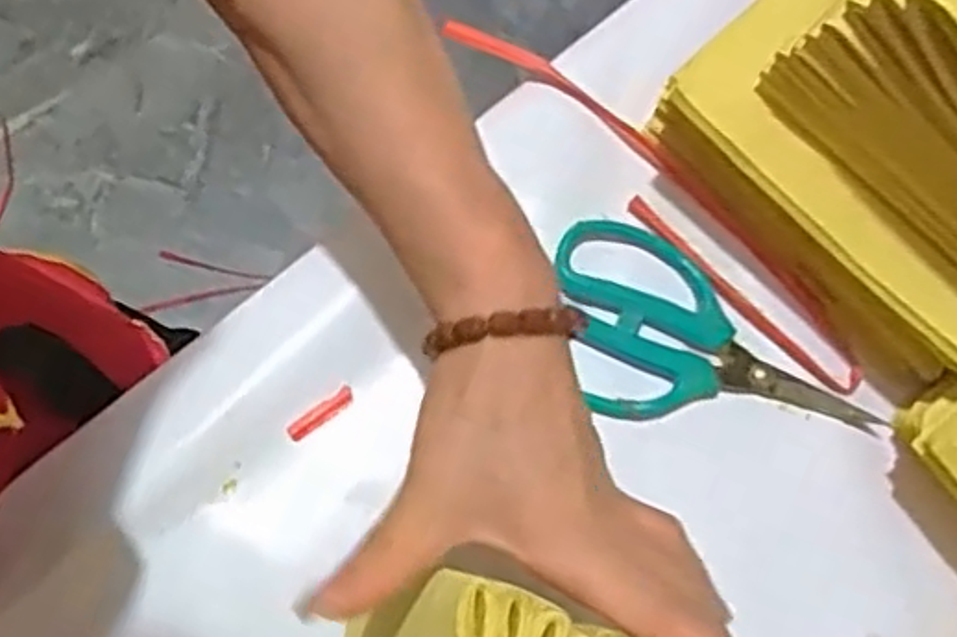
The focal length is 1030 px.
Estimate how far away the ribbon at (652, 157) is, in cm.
47.0
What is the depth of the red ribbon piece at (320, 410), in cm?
44.5
